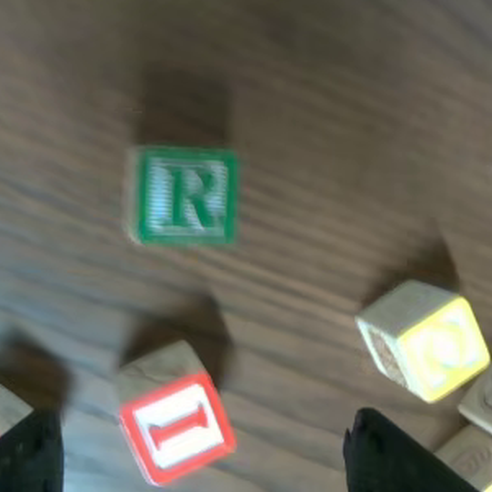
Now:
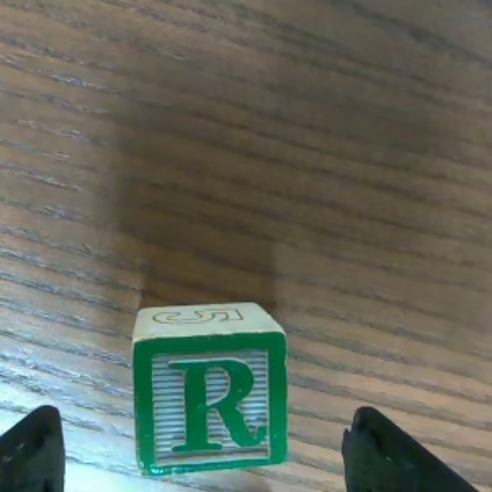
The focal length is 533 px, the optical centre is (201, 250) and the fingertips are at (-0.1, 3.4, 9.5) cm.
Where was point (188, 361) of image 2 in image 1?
[175, 166]
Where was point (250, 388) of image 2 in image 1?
[215, 186]
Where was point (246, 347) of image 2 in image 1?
[213, 160]
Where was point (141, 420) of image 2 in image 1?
[142, 203]
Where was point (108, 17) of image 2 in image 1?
out of view
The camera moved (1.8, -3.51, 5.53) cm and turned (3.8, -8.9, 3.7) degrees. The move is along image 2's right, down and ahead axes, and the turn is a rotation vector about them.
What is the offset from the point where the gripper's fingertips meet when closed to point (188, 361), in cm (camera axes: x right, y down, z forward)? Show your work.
In image 1: (175, 166)
Lens distortion: small
Without the rotation = (175, 166) rotated by (-3.8, 8.9, -3.7) degrees = (254, 201)
Shift in y = 201 − 361 = -160 px
Pixels from centre = 201 − 250 = -49 px
Depth = (focal length × move down − pixels from centre × move ahead) / shift = (533 × (-3.51) − (-49) × 5.53) / (-160) = (-1870.83 − (-270.97)) / (-160) = -1599.86 / (-160) = 10.0 cm
Right of the camera = (x − centre x) × depth / focal length = (188 − 201) × 10.0 / 533 = -0.2 cm
Down from the camera = (y − centre y) × depth / focal length = (361 − 250) × 10.0 / 533 = 2.1 cm
Offset = (right, down, depth) − fingertips = (-0.2, 2.1, 10.0) − (-0.1, 3.4, 9.5) = (-0.1, -1.3, 0.5) cm
Between the fingers? maybe
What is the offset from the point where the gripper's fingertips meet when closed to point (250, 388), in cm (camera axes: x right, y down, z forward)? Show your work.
In image 1: (215, 186)
Lens distortion: small
Without the rotation = (215, 186) rotated by (-3.8, 8.9, -3.7) degrees = (295, 217)
Shift in y = 217 − 388 = -171 px
Pixels from centre = 217 − 250 = -33 px
Depth = (focal length × move down − pixels from centre × move ahead) / shift = (533 × (-3.51) − (-33) × 5.53) / (-171) = (-1870.83 − (-182.49)) / (-171) = -1688.34 / (-171) = 9.9 cm
Right of the camera = (x − centre x) × depth / focal length = (250 − 201) × 9.9 / 533 = 0.9 cm
Down from the camera = (y − centre y) × depth / focal length = (388 − 250) × 9.9 / 533 = 2.6 cm
Offset = (right, down, depth) − fingertips = (0.9, 2.6, 9.9) − (-0.1, 3.4, 9.5) = (1.0, -0.8, 0.4) cm
Between the fingers? maybe
